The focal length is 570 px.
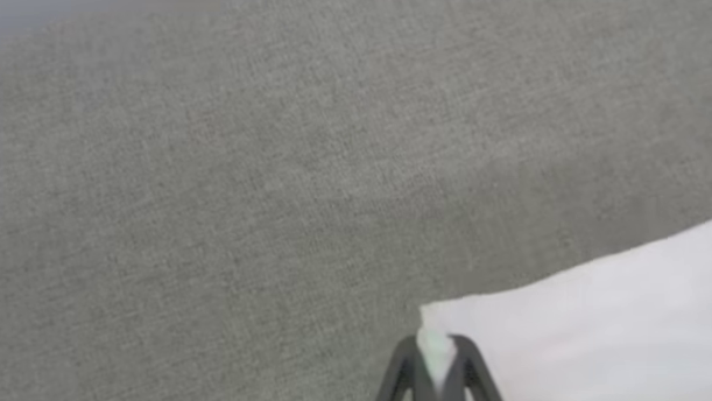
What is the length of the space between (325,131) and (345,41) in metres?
0.041

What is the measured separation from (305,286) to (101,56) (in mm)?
137

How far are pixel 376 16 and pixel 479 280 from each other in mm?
117

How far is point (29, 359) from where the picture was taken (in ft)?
0.765

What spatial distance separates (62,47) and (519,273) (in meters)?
0.221

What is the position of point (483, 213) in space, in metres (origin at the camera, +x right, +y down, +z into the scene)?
(0.052, 0.005, 0.230)

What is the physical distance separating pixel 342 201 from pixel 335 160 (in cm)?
1.8

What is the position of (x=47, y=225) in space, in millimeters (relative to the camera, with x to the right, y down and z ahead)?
(-124, 11, 249)

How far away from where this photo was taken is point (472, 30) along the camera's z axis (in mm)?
250

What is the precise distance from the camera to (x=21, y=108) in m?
0.269

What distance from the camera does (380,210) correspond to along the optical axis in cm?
23.5

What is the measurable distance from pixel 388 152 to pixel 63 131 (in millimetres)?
137

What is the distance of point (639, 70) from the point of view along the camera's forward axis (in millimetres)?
244

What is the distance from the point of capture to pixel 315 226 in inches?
9.27

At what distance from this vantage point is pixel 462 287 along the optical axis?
0.221 m

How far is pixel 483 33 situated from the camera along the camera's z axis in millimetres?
252

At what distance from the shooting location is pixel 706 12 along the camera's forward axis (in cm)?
24.8

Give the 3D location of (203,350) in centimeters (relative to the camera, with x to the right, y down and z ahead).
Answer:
(-5.8, 5.8, 22.5)
